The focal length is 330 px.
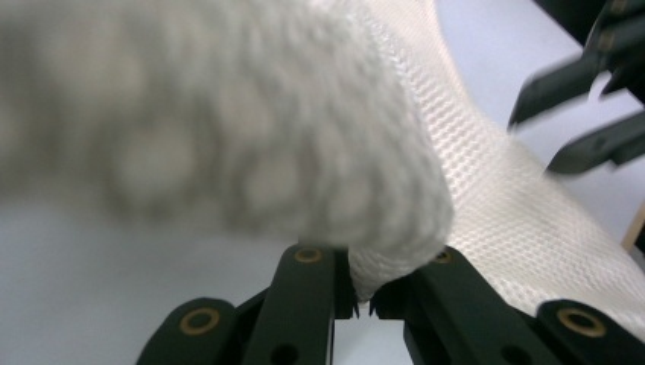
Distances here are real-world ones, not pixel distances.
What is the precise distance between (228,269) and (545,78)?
18.1 centimetres

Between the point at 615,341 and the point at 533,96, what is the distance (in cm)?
12.7

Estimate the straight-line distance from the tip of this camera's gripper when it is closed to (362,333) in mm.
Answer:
105

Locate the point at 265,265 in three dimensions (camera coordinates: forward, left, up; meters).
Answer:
(0.180, 0.031, -0.045)

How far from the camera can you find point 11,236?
0.145m

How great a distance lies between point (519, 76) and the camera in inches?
14.68

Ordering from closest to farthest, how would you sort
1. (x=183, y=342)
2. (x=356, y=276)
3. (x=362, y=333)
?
(x=183, y=342), (x=356, y=276), (x=362, y=333)

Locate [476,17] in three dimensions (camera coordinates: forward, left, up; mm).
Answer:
(397, -187, 200)

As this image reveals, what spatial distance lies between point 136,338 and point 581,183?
1.287 feet

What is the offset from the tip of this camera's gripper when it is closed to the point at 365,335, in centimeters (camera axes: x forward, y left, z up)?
(7.0, -1.5, -7.8)

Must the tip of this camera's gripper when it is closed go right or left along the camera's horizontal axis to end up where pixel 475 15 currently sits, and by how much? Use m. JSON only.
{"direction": "right", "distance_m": 0.175}

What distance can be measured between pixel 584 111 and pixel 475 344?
46.1 cm

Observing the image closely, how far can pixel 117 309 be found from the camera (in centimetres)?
14.7

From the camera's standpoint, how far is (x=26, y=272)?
0.141 m

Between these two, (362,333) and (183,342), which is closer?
(183,342)

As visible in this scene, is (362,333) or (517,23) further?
(517,23)

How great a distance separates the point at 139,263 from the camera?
0.518 feet

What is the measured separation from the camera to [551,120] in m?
0.358

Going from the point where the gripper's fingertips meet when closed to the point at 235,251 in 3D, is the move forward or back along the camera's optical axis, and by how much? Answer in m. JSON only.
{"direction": "forward", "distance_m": 0.064}

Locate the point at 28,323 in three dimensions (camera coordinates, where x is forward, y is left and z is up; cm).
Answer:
(13.5, 12.1, -5.8)

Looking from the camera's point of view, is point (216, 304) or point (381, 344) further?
point (381, 344)

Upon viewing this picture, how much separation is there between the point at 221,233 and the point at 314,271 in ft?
0.398

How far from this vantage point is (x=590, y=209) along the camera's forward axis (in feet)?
1.030

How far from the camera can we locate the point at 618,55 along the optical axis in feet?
0.492

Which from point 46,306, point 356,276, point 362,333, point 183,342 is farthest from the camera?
point 362,333

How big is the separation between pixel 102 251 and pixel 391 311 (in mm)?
141

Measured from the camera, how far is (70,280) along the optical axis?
0.145 meters
